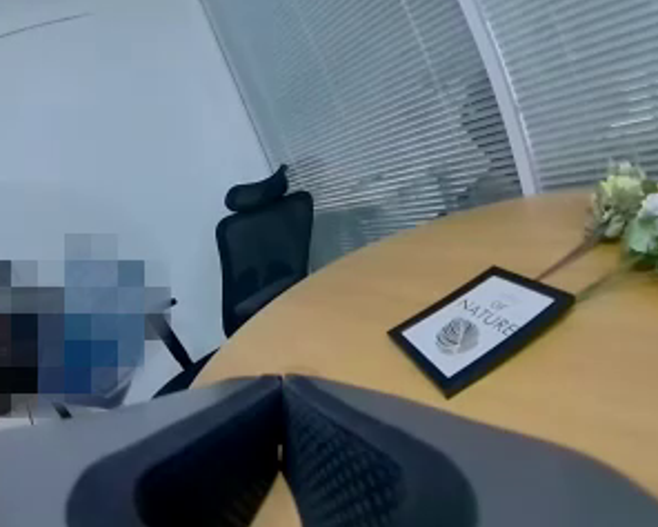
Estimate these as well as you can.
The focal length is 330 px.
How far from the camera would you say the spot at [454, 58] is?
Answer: Somewhere near 73.4 cm.
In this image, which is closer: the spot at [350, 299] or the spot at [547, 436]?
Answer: That's the spot at [547, 436].
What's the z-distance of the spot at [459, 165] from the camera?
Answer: I'd say 89.2 cm.
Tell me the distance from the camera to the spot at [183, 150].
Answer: Approximately 135.7 cm.
